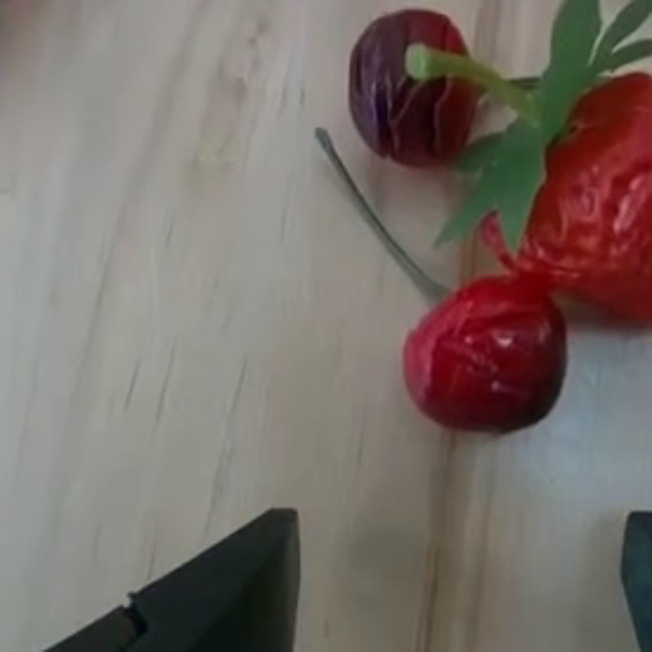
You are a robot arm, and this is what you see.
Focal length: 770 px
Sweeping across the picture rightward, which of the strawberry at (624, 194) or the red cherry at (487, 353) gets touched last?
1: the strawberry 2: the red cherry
1
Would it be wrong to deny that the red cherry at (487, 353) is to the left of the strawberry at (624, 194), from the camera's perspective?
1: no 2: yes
2
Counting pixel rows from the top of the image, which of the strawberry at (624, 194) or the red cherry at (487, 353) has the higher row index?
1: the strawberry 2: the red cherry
2
